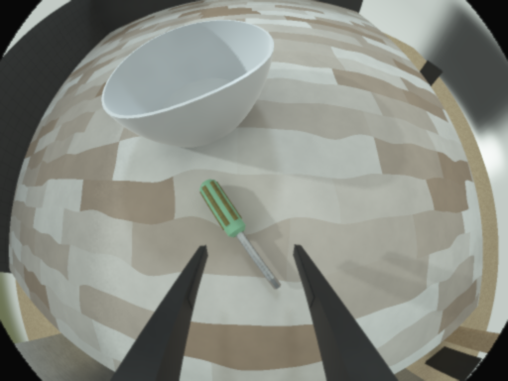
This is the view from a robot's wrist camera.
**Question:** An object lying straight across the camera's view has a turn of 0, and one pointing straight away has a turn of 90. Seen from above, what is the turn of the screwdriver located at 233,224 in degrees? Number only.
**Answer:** 55

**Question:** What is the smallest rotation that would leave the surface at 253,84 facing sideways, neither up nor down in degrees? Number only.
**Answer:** 7

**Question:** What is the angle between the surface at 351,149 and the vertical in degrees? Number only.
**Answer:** 90

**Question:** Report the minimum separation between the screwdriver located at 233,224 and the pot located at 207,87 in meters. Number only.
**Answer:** 0.037

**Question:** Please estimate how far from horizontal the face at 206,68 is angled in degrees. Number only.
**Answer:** 64

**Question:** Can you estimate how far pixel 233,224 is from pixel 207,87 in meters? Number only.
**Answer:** 0.188

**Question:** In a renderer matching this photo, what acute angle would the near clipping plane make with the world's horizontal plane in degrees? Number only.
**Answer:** 17

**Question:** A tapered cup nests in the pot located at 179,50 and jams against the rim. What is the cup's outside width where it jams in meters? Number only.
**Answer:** 0.169

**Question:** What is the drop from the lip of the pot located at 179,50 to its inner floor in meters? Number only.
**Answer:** 0.084

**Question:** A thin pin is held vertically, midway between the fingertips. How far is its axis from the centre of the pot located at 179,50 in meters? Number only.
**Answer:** 0.178

